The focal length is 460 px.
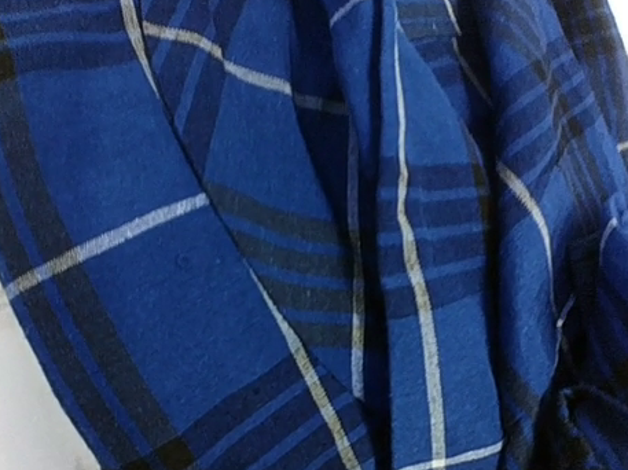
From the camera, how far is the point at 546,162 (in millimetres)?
135

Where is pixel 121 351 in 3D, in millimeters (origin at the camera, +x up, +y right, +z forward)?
(-24, -40, 89)

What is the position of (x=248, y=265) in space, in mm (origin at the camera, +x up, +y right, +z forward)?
(-7, -16, 109)

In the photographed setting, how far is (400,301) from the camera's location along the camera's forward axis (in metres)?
0.108

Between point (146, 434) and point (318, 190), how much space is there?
0.075 meters

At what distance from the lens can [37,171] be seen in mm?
86

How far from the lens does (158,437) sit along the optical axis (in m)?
0.091

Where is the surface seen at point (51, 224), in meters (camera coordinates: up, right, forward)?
(0.003, -0.054, 0.085)

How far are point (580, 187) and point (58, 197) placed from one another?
0.578ft

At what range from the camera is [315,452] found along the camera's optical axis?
0.110m

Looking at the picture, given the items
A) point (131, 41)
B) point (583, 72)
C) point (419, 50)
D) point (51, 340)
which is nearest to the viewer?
point (51, 340)

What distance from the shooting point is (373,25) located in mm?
105

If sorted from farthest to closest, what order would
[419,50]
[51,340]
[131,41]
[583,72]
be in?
[583,72]
[419,50]
[131,41]
[51,340]

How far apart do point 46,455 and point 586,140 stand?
0.212 m

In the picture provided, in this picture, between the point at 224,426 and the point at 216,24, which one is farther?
the point at 216,24

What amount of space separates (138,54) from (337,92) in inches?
2.19

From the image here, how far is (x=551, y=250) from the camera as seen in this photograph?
5.17 inches

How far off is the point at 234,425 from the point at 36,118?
0.272ft

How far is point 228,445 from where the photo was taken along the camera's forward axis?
0.325 feet

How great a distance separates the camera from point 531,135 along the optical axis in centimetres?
13.1

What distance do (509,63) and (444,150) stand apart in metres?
0.043

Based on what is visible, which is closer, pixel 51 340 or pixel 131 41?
pixel 51 340

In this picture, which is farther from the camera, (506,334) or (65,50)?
(506,334)
